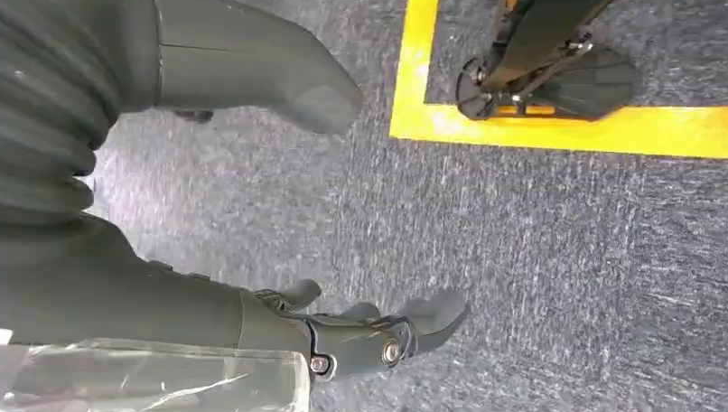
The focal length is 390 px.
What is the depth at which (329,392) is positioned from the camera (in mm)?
804

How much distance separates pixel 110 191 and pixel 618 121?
1488 millimetres

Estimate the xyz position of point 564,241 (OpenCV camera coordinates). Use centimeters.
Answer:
(28.7, 5.1, 56.0)

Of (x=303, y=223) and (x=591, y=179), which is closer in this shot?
(x=591, y=179)

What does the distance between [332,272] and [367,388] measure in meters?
0.23

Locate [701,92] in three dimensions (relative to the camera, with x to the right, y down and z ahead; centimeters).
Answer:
(41.2, -13.9, 47.6)

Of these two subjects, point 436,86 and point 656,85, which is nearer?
point 656,85

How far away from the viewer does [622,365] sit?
0.52 meters

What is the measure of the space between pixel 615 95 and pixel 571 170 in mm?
110

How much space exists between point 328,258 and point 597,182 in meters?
0.50

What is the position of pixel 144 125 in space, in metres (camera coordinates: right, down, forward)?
(-0.694, -0.256, 1.229)

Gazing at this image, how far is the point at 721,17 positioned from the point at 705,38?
25mm

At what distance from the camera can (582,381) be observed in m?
0.55

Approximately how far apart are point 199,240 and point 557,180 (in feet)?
2.94

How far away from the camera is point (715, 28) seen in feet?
1.54

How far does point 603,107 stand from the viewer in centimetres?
51.9

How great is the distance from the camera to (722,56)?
1.529 ft

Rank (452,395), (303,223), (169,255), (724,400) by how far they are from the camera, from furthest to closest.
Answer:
(169,255)
(303,223)
(452,395)
(724,400)

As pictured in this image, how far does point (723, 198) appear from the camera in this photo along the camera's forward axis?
466mm

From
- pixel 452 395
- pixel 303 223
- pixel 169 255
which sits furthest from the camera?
pixel 169 255

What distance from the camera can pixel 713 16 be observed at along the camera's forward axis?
1.543 ft

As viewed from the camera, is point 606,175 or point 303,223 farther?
point 303,223

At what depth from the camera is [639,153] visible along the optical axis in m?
0.51
